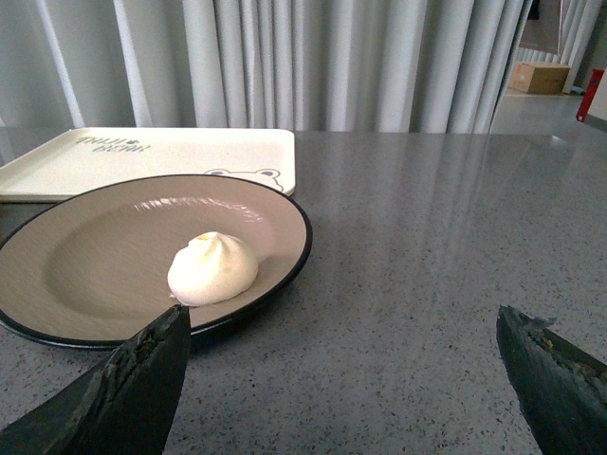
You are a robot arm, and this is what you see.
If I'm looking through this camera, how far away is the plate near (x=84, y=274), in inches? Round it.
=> 11
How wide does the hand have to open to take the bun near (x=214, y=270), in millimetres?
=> 60
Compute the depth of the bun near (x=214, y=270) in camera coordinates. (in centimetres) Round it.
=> 23
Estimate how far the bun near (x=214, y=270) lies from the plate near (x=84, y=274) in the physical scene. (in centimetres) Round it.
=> 12
